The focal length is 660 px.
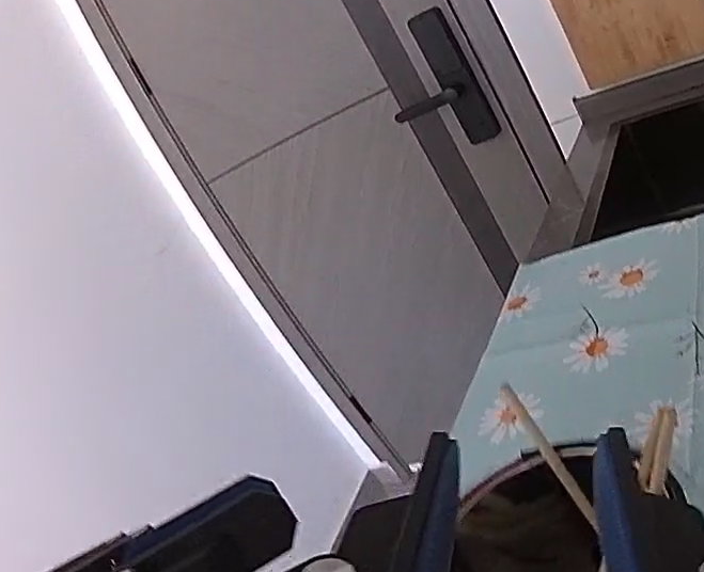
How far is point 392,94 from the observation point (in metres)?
1.29

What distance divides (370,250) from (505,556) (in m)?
1.31

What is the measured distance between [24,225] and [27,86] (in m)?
0.34

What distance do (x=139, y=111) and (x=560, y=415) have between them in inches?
55.92

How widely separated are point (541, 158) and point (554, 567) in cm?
106.2

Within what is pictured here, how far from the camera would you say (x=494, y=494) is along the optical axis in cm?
26.1

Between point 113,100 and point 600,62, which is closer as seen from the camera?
point 600,62

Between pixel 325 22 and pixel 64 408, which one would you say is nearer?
pixel 325 22

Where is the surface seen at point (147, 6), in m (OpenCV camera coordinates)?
(-0.517, -0.643, 1.412)

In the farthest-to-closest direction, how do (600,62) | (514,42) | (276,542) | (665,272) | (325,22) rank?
(325,22) → (514,42) → (600,62) → (665,272) → (276,542)

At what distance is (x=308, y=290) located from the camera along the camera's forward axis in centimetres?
170.8

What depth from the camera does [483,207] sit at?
134.6 centimetres

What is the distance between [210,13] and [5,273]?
2.365 feet

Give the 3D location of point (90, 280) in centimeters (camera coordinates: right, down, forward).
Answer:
(-63.1, -1.4, 148.0)

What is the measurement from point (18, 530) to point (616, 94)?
1.47 metres

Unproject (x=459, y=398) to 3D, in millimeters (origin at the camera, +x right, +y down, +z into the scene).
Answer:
(282, 300, 1716)

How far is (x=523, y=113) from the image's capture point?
46.35 inches

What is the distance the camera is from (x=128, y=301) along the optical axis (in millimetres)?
1550

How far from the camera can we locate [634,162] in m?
0.96

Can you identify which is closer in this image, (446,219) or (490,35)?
(490,35)

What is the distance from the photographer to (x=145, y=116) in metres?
1.60

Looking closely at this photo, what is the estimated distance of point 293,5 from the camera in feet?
4.17

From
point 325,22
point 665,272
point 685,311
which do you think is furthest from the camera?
point 325,22
